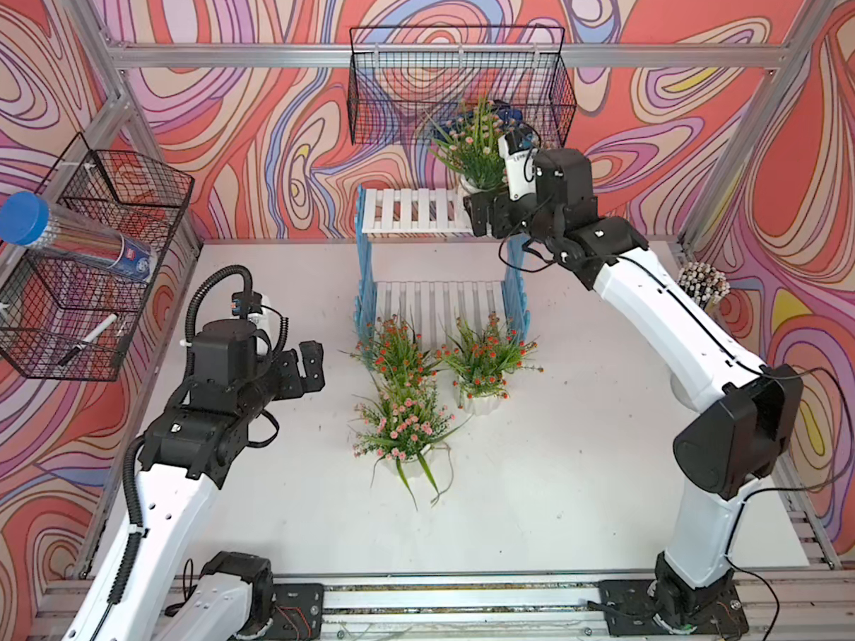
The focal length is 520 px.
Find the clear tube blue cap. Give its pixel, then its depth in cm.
(25, 218), 63.8 cm
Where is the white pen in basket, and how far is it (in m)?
(111, 319), 0.763 m
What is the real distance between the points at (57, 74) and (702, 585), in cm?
115.5
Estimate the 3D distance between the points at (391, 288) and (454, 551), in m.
0.53
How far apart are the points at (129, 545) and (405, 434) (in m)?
0.40
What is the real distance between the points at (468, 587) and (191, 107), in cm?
97.5
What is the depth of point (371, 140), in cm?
106.7
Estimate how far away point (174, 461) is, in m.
0.48
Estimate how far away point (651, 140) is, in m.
1.07
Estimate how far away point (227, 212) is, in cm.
120.1
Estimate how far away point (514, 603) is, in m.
0.77
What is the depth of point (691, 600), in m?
0.64
